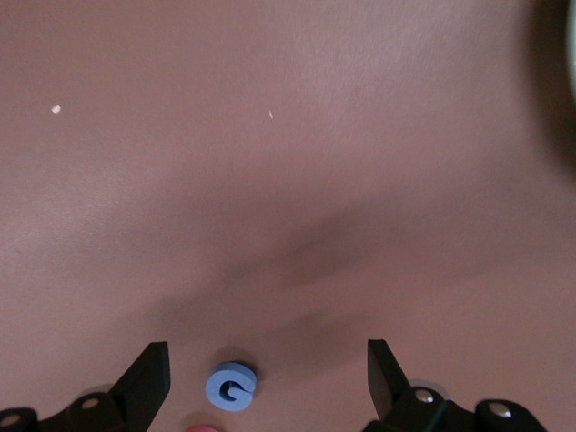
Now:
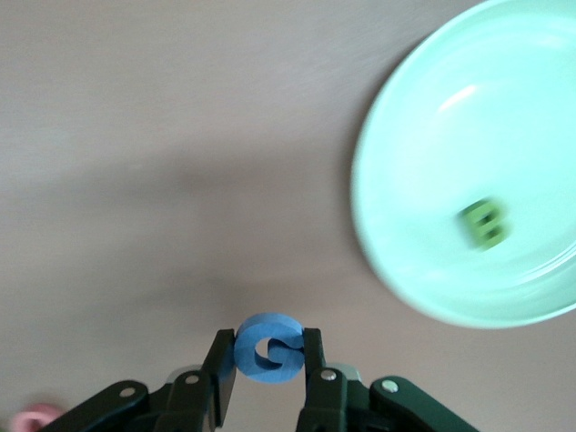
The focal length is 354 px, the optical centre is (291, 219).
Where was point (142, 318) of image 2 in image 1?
[303, 302]
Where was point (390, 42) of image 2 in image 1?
out of view
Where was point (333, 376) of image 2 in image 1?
on the gripper
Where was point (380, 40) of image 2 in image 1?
out of view
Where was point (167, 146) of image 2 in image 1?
[307, 81]
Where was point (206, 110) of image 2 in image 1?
[346, 25]
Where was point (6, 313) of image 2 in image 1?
[151, 325]
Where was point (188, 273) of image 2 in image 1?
[351, 234]
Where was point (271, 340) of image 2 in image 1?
moved
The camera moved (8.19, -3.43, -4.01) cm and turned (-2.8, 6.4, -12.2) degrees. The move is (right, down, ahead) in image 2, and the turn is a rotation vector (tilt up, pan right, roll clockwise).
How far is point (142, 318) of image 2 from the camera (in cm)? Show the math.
Match in image 1: (303, 302)
Lens distortion: small
Corrected for the turn = (303, 302) rotated by (2.8, -6.4, 12.2) degrees = (248, 281)
Parallax in x = 248 - 142 = 106 px
Pixels from centre = 248 - 291 = -43 px
Depth = (focal length × move right - pixels from centre × move ahead) / parallax = (354 × 8.19 - (-43) × (-4.01)) / 106 = (2899.26 - 172.43) / 106 = 2726.83 / 106 = 25.7 cm
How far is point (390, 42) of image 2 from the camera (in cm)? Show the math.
Match in image 1: out of view, so can't triangulate
Depth by eye ≈ 20.7 cm
